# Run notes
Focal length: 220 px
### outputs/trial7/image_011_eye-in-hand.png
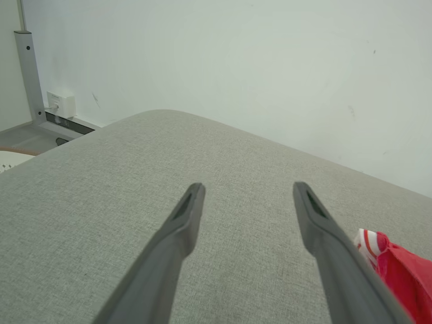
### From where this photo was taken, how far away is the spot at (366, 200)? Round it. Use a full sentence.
Relative to the camera, the spot at (366, 200) sits at a depth of 31 centimetres.

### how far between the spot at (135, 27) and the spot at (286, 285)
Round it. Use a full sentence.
The direct distance between the spot at (135, 27) and the spot at (286, 285) works out to 80 centimetres.

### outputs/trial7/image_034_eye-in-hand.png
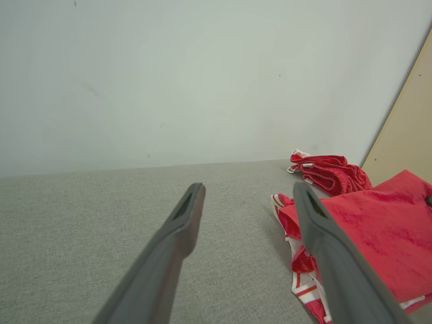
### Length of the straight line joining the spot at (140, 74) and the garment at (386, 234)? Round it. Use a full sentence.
The distance from the spot at (140, 74) to the garment at (386, 234) is 57 centimetres.

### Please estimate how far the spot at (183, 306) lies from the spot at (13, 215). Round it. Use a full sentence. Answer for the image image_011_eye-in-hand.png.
The straight-line distance between the spot at (183, 306) and the spot at (13, 215) is 17 centimetres.

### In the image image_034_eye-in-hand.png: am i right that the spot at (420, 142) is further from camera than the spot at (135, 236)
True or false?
true

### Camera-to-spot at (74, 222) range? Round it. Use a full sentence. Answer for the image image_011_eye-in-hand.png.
The estimated depth of the spot at (74, 222) from the camera is 21 centimetres.

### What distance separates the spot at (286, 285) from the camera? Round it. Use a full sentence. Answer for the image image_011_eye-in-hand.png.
The distance from the camera to the spot at (286, 285) is 19 centimetres.

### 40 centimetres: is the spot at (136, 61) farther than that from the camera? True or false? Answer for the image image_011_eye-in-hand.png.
true

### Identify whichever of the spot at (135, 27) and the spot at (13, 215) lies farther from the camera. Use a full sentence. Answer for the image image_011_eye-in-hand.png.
As for the spot at (135, 27) and the spot at (13, 215), the farther away is the spot at (135, 27).

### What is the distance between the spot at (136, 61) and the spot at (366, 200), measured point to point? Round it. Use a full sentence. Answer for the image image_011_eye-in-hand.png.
The 3D distance between the spot at (136, 61) and the spot at (366, 200) comes to 77 centimetres.

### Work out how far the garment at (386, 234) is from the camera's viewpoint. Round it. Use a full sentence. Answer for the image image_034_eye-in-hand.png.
Seen from the camera, the garment at (386, 234) lies at a depth of 22 centimetres.

